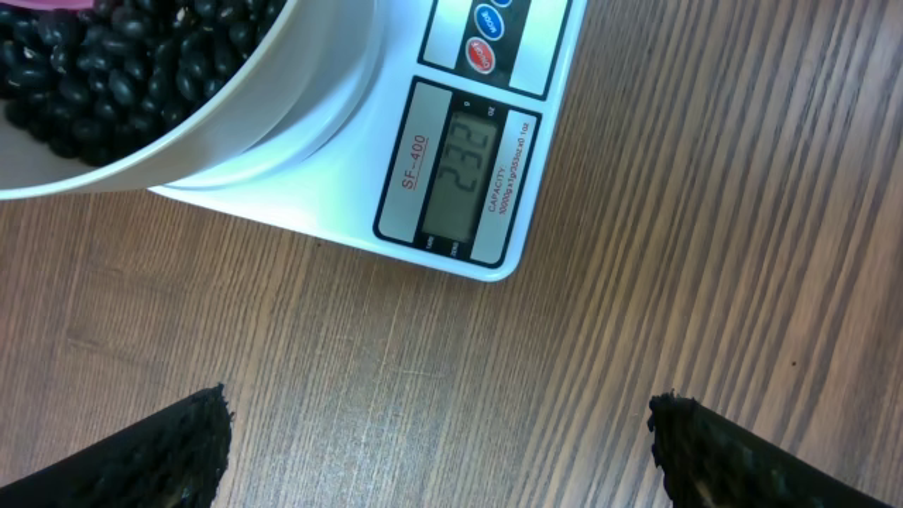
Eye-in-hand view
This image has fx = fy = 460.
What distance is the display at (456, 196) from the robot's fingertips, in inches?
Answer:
about 4.3 inches
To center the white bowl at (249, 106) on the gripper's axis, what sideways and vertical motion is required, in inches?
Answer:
2.0 inches to the left and 2.2 inches up
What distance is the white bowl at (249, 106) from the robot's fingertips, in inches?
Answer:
about 3.5 inches
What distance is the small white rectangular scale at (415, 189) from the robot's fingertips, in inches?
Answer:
about 4.4 inches
